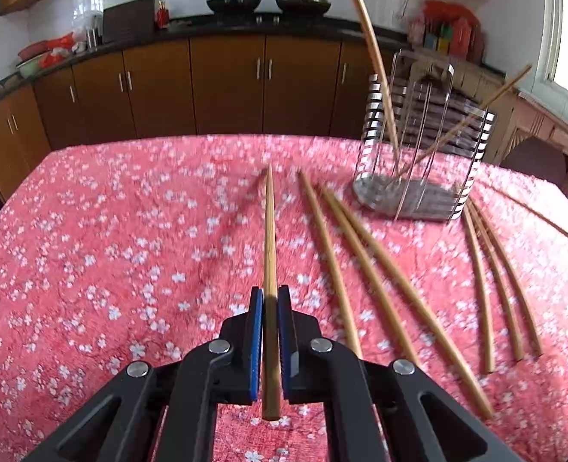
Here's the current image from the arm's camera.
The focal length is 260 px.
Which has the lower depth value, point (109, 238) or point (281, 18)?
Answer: Between point (109, 238) and point (281, 18), the one that comes first in depth is point (109, 238).
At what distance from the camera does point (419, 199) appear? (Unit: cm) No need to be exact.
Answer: Along the camera's viewing axis, point (419, 199) is 27 centimeters out.
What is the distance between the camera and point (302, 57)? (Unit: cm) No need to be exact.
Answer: Point (302, 57) is at a depth of 110 centimeters.
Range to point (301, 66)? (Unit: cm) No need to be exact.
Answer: From the viewpoint of this photo, point (301, 66) is 114 centimeters away.
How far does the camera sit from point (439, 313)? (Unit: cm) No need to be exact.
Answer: The camera's distance to point (439, 313) comes out to 18 centimeters.
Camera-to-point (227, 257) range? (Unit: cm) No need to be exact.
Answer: The depth of point (227, 257) is 21 centimeters.
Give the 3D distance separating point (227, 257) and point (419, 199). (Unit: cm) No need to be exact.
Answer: A string stretched from point (227, 257) to point (419, 199) would measure 22 centimeters.
